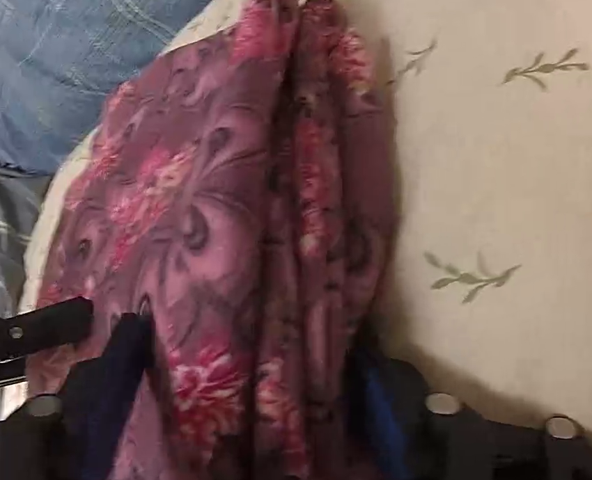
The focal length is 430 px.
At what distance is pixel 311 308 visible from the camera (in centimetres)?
10.1

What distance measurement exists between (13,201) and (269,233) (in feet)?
2.493

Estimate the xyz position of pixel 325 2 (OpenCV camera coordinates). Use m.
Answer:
(0.015, -0.096, 0.157)

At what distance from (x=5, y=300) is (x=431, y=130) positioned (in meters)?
0.693

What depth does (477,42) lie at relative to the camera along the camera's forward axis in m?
0.117

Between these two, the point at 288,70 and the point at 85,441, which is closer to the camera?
the point at 85,441

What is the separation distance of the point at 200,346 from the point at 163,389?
0.017 metres

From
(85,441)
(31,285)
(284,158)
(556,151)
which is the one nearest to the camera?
(85,441)

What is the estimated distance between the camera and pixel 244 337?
0.094m

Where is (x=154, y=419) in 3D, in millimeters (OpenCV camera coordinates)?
(-34, 46, 97)

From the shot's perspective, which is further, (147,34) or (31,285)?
(31,285)

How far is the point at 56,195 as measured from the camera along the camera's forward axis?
532 mm

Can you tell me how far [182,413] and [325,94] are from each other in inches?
3.95

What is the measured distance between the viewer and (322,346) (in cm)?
9.9

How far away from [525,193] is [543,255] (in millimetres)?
17

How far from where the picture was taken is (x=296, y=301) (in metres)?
0.101

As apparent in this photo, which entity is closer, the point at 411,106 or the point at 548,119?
the point at 548,119

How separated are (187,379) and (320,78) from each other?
97 millimetres

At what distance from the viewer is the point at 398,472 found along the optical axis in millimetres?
71

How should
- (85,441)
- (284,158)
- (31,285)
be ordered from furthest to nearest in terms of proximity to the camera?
(31,285) → (284,158) → (85,441)

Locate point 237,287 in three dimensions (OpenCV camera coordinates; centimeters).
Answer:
(-1.3, 1.1, 9.6)

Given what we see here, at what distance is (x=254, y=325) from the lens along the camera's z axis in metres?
0.097

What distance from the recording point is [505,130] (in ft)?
0.340
